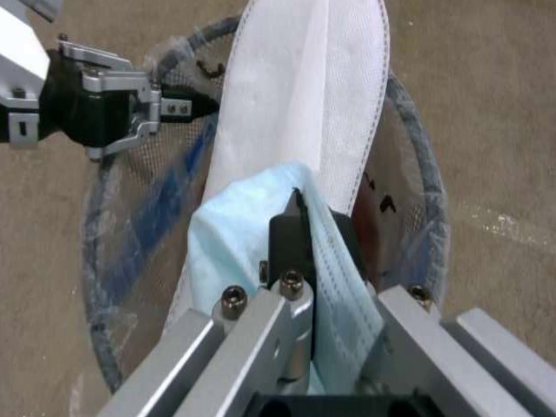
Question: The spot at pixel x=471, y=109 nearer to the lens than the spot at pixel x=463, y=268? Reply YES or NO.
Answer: NO.

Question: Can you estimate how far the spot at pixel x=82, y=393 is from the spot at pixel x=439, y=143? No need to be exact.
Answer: About 0.81 m.

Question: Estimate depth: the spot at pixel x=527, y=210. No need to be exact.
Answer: Roughly 0.62 m from the viewpoint.

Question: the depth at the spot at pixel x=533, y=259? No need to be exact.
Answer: I'd estimate 0.58 m.

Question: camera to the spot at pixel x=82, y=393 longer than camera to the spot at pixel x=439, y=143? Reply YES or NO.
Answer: NO.

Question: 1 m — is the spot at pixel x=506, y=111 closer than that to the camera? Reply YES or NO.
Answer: YES.

